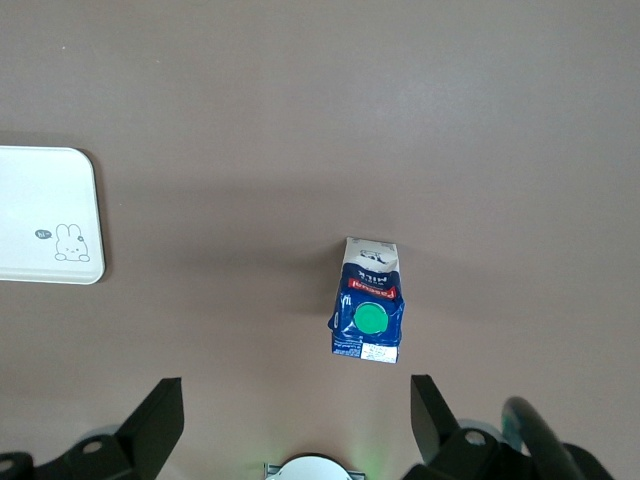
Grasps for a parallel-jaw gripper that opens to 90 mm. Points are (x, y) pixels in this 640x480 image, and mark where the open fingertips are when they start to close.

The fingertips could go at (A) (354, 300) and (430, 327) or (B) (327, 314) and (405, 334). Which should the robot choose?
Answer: B

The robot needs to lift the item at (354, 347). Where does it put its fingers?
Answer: [[328, 307], [408, 323]]

